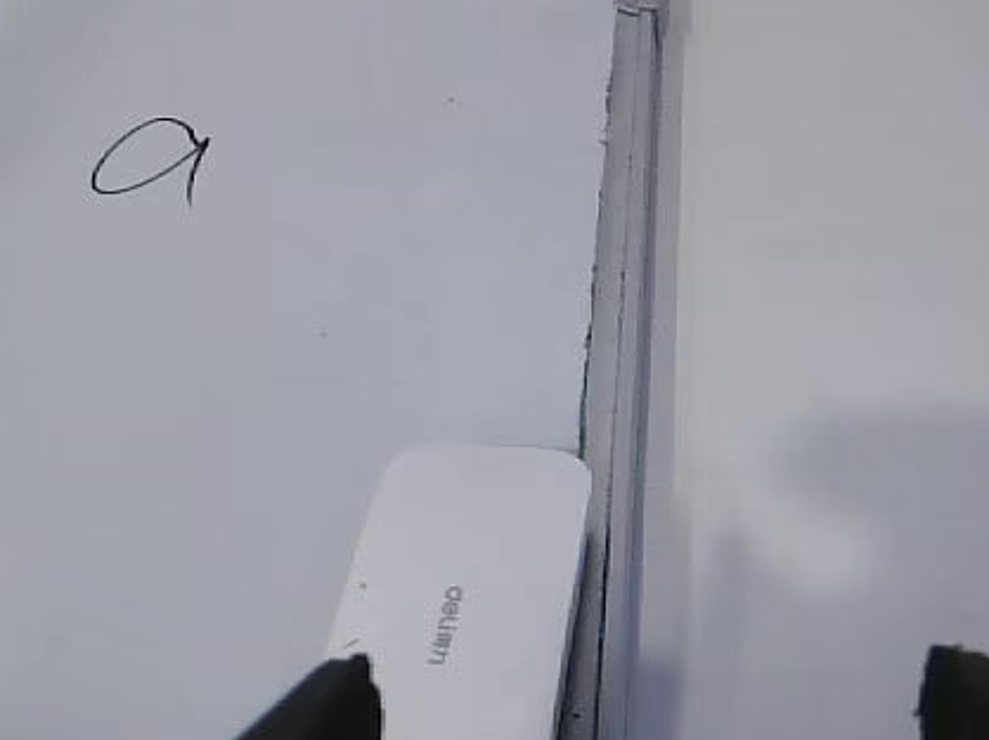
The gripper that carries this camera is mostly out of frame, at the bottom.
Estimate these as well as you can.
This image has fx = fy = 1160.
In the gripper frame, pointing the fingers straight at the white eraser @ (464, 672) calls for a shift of 4.4 centimeters to the left and 9.4 centimeters down.
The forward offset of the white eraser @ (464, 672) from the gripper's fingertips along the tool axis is 15.3 centimeters.
